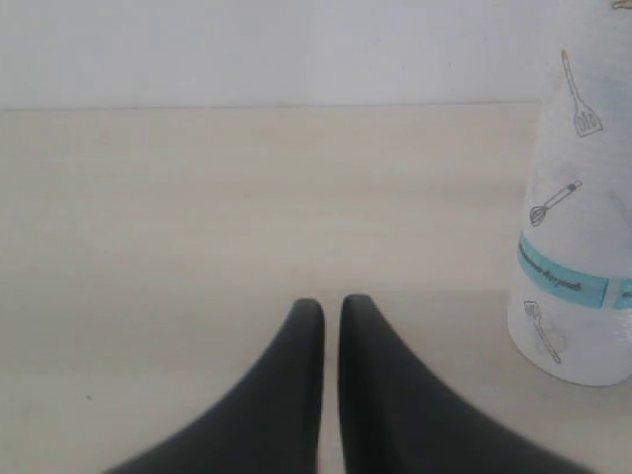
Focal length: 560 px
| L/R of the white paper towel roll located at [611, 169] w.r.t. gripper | right |
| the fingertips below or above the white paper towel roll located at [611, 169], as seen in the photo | below |
